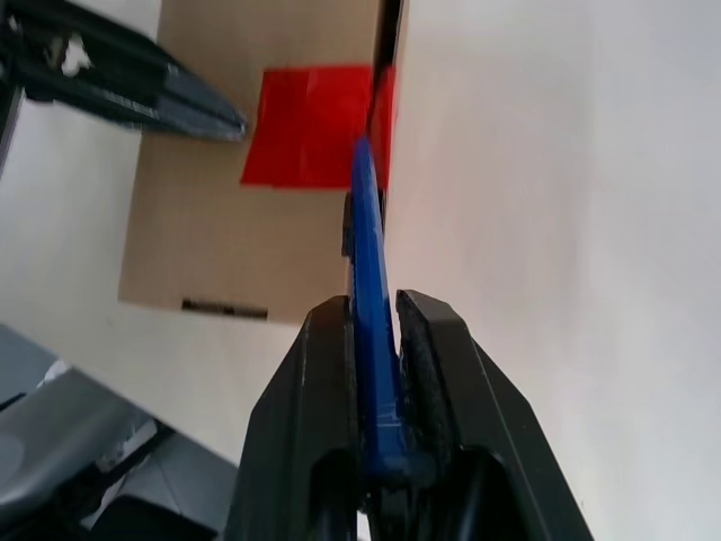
Estimate the distance that separates the blue cutter at pixel (372,304) and the spot at (239,175). I need it in inches. -> about 3.4 inches
Let me know the depth of the blue cutter at pixel (372,304). I need it in inches. -> about 3.3 inches
Has the spot at (159,60) got more than 10 inches of space between it and the camera? -> no
is the spot at (305,377) nearer to camera compared to the spot at (140,54) -> yes
